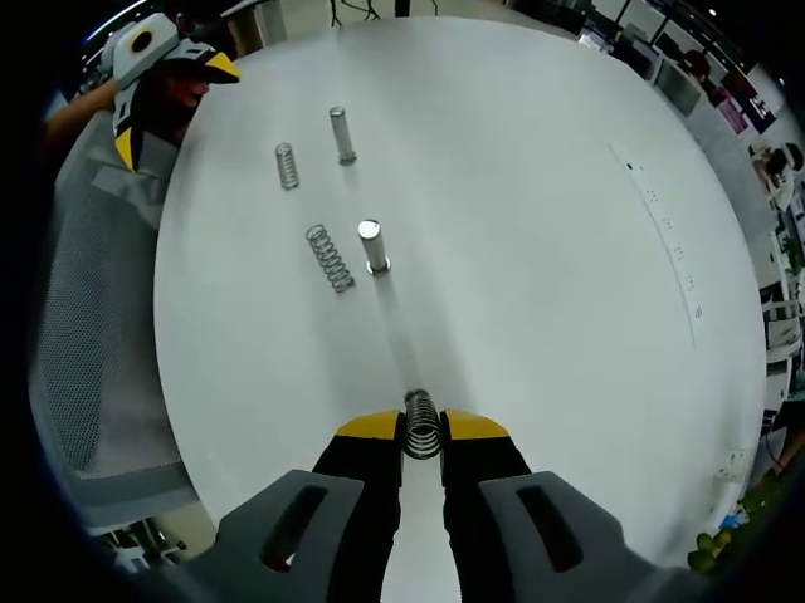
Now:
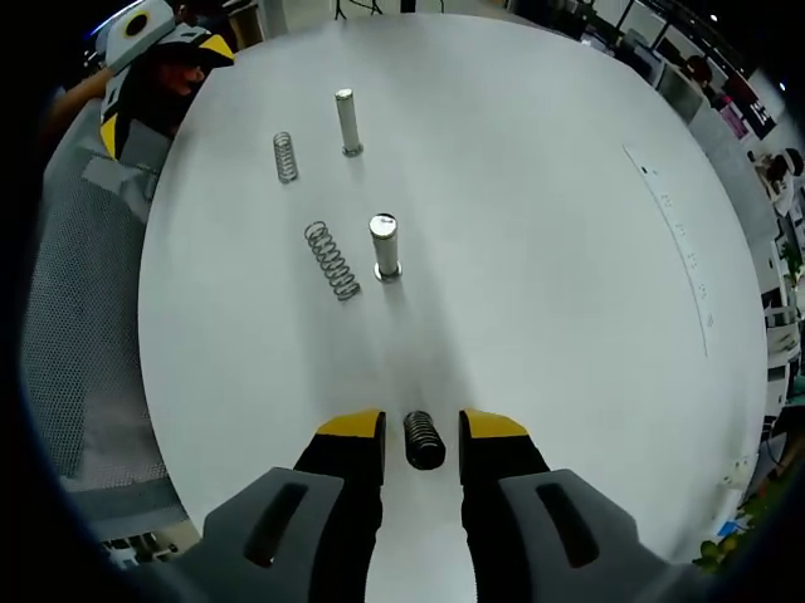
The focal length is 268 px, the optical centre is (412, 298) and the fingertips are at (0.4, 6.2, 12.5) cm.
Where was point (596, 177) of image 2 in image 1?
[581, 177]
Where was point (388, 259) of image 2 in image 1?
[376, 256]
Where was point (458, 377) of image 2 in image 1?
[456, 372]
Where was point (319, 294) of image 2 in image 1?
[319, 290]
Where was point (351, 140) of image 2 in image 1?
[346, 149]
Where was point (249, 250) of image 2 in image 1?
[257, 251]
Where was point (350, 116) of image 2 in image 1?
[343, 129]
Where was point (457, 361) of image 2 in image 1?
[453, 355]
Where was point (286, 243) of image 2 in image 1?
[289, 244]
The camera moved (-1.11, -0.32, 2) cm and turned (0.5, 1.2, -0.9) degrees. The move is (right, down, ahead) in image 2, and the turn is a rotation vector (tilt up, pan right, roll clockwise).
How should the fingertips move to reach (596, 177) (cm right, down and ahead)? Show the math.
Same point in image 1: (581, 177)
Lens distortion: too large to triangulate
Depth by eye ≈ 20.2 cm
Right of the camera ≈ 18.5 cm
Down from the camera ≈ -12.1 cm
From the fingertips = (right, down, depth) - fingertips = (18.5, -12.1, 20.2) - (0.4, 6.2, 12.5) = (18.1, -18.3, 7.7) cm
Between the fingers? no
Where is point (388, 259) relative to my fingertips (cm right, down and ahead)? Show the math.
Same point in image 1: (376, 256)
Lens distortion: small
Without the rotation = (376, 256) rotated by (-0.5, -1.2, 0.9) degrees = (371, 258)
Shift in x = 371 - 388 = -17 px
Pixels from centre = 371 - 412 = -41 px
Depth = (focal length * move right - pixels from centre * move ahead) / shift = (268 * (-1.11) - (-41) * 2) / (-17) = (-297.48 - (-82)) / (-17) = -215.48 / (-17) = 12.7 cm
Right of the camera = (x - centre x) * depth / focal length = (388 - 412) * 12.7 / 268 = -1.1 cm
Down from the camera = (y - centre y) * depth / focal length = (259 - 298) * 12.7 / 268 = -1.8 cm
From the fingertips = (right, down, depth) - fingertips = (-1.1, -1.8, 12.7) - (0.4, 6.2, 12.5) = (-1.5, -8.0, 0.2) cm
Between the fingers? no
